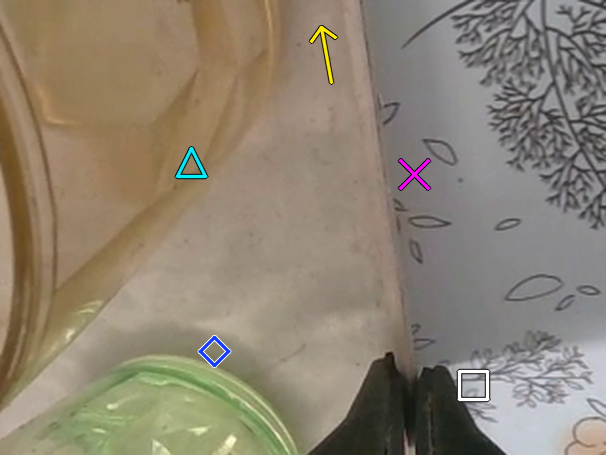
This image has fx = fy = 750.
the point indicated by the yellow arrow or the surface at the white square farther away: surface at the white square
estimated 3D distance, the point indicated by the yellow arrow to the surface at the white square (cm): 7.7
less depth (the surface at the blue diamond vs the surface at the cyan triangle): surface at the cyan triangle
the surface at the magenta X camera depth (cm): 13.8
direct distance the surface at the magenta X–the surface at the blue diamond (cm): 6.1
